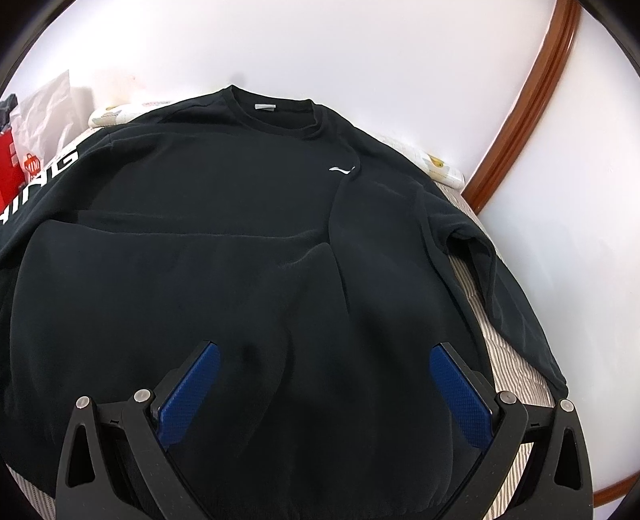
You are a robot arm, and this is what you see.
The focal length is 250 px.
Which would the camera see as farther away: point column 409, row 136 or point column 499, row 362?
Point column 409, row 136
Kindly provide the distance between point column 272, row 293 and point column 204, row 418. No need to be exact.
10 cm
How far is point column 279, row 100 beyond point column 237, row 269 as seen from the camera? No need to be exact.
20 cm
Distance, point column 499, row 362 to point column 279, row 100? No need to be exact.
54 cm
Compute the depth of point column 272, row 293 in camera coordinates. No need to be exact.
18 cm
